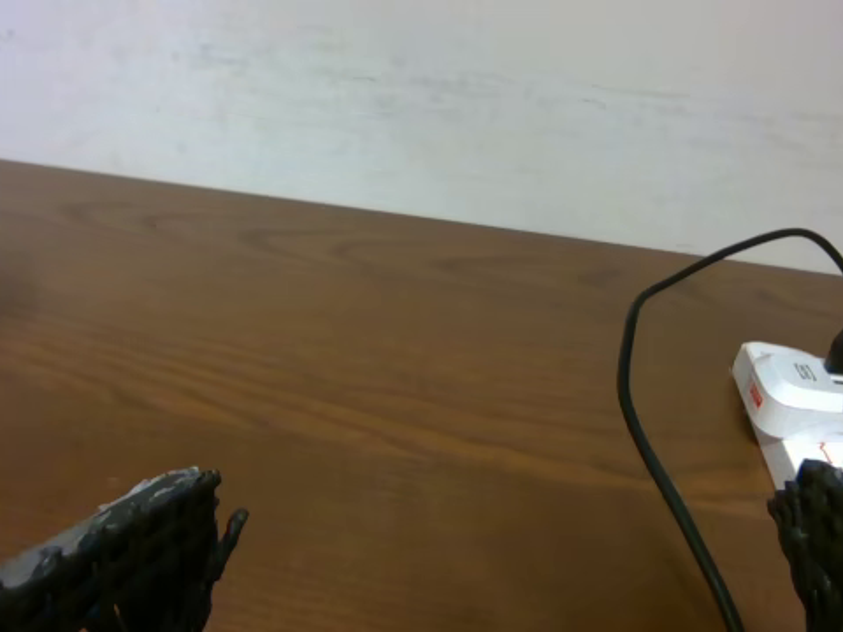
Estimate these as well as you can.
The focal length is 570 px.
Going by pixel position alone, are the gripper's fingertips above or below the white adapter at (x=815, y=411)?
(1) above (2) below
2
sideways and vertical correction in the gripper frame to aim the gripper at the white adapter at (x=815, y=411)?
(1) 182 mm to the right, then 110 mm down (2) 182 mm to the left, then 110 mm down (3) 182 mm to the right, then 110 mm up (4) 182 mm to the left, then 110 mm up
1
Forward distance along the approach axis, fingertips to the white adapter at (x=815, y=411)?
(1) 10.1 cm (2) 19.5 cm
2
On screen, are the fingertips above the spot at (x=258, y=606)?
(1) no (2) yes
2
